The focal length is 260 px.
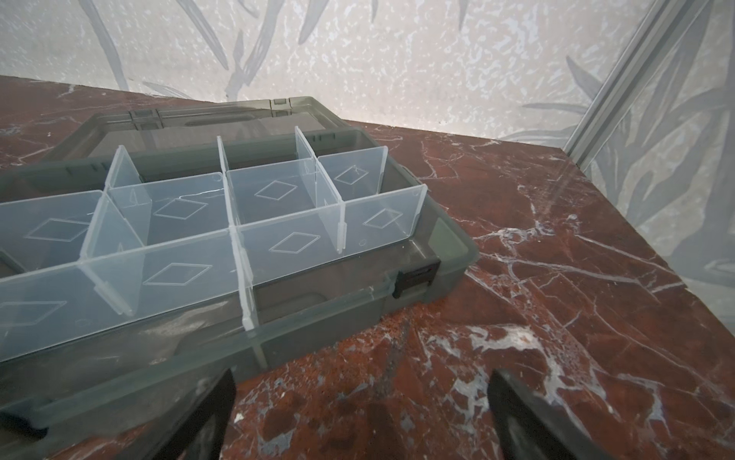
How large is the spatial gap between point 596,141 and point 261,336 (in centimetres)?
54.7

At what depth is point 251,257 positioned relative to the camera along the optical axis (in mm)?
175

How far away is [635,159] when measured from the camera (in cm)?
35.9

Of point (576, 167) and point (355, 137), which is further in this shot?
point (576, 167)

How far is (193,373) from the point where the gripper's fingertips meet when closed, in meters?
0.077

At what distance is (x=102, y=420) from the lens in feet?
0.371

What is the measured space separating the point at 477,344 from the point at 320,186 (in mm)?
168

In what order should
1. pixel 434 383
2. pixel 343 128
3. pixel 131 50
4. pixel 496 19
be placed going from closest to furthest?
pixel 434 383 → pixel 343 128 → pixel 496 19 → pixel 131 50

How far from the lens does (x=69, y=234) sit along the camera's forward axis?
177 mm

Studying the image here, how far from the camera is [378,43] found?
15.54 inches

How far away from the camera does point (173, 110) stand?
1.254 feet

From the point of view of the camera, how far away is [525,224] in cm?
27.7

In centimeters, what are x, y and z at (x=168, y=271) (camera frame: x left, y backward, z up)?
(11.2, -15.3, -2.2)

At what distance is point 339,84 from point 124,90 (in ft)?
1.328

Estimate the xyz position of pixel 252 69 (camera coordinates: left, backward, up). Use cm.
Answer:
(17.9, -43.7, 25.6)

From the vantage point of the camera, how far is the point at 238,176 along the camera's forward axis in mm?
202

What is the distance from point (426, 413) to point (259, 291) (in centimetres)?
13.3

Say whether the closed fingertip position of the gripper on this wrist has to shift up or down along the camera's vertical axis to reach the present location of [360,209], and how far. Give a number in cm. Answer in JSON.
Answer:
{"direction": "up", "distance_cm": 6.6}

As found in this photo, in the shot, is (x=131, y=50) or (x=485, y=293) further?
(x=131, y=50)

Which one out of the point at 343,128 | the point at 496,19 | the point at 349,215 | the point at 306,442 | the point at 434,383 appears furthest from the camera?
the point at 496,19

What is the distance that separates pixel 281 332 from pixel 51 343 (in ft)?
0.464

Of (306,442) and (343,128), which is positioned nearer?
(306,442)

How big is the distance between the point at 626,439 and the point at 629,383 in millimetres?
37

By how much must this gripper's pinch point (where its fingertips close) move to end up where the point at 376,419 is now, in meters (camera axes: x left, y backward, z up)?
(-0.011, -0.051, -0.049)

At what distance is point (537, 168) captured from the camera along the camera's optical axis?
366mm

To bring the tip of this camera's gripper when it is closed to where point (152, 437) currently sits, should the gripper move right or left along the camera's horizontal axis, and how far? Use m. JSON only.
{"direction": "left", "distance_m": 0.049}

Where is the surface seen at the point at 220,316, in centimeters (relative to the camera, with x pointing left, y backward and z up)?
(9.4, -17.7, -5.4)
